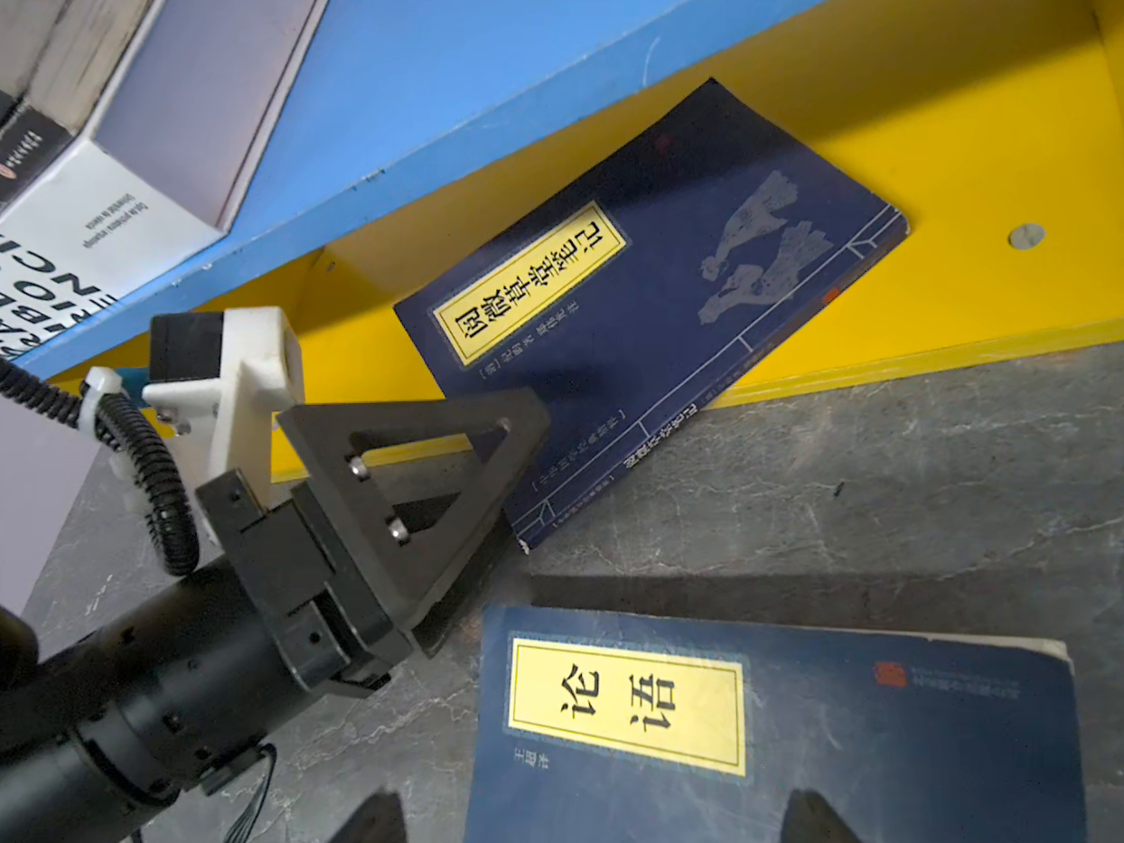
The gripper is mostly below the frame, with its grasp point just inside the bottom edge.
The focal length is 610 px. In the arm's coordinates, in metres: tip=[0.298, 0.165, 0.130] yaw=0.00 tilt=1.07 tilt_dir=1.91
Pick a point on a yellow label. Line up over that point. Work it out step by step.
Yellow label: pixel (632, 701)
Where the gripper would land: (789, 829)
Offset right in the picture ≈ -0.041 m
Offset up in the picture ≈ 0.036 m
Picture right, in the arm's axes = (cos(yaw), sin(yaw)) = (cos(0.00), sin(0.00)) = (1.000, 0.000)
Picture up, in the arm's axes = (-sin(yaw), cos(yaw)) = (0.000, 1.000)
Move = offset right · picture right + offset up · picture up = -0.041 · (1.000, 0.000) + 0.036 · (0.000, 1.000) = (-0.041, 0.036) m
Goal = tip + move = (0.298, 0.165) + (-0.041, 0.036) = (0.257, 0.201) m
Length of the move = √((-0.041)² + 0.036²) = 0.055 m
Already lined up (within 0.02 m)? 0.055 ≥ 0.02, so no
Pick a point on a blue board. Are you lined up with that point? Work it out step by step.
Blue board: pixel (463, 54)
Where the gripper would land: (789, 829)
Offset right in the picture ≈ -0.021 m
Offset up in the picture ≈ 0.176 m
Picture right, in the arm's axes = (cos(yaw), sin(yaw)) = (cos(0.00), sin(0.00)) = (1.000, 0.000)
Picture up, in the arm's axes = (-sin(yaw), cos(yaw)) = (0.000, 1.000)
Move = offset right · picture right + offset up · picture up = -0.021 · (1.000, 0.000) + 0.176 · (0.000, 1.000) = (-0.021, 0.176) m
Goal = tip + move = (0.298, 0.165) + (-0.021, 0.176) = (0.277, 0.341) m
Length of the move = √((-0.021)² + 0.176²) = 0.177 m
Lined up (within 0.02 m)? 0.177 ≥ 0.02, so no
